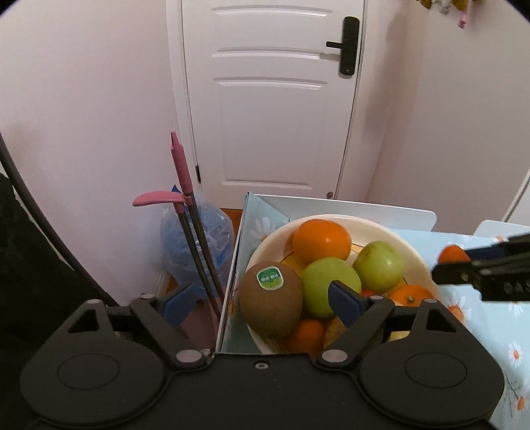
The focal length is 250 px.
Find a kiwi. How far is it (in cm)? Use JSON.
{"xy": [271, 299], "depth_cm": 16.8}
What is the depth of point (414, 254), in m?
0.237
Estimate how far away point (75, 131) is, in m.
0.445
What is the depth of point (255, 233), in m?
0.258
